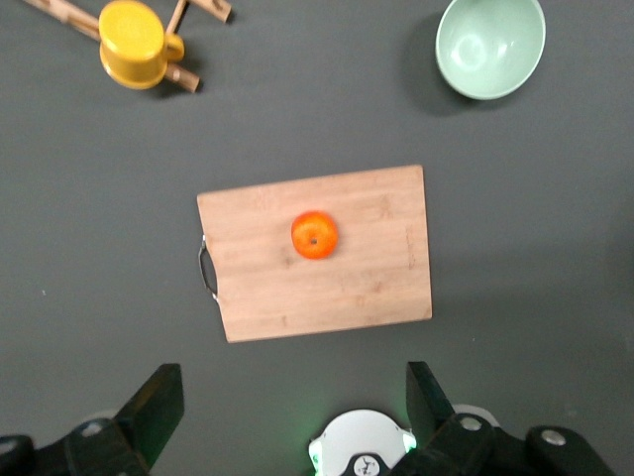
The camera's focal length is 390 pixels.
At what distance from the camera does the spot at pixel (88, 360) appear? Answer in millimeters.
636
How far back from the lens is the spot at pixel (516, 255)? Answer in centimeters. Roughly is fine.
59
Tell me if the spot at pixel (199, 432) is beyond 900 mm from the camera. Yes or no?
no
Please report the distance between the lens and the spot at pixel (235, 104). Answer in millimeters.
540
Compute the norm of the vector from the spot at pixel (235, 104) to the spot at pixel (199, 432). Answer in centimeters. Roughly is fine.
55
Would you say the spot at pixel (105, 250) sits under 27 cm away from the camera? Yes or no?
no
